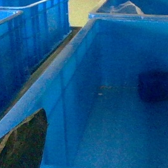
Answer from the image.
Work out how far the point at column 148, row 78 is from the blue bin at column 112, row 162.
20.4 centimetres
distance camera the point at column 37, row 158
10.1 centimetres
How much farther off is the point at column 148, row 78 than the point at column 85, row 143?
9.5 centimetres
